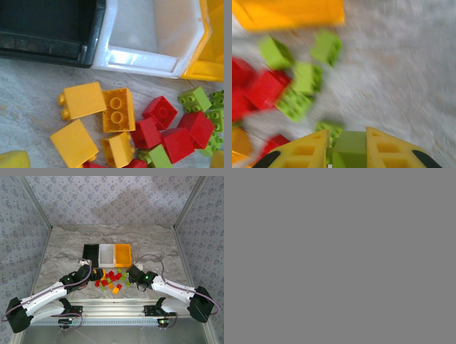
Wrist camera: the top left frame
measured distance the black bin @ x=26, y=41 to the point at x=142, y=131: 15 cm.
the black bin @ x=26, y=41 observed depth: 17 cm.
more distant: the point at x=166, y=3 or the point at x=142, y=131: The point at x=166, y=3.
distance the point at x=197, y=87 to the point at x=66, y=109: 18 cm.
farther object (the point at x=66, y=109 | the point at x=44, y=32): The point at x=44, y=32.
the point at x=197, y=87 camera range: 25 cm.
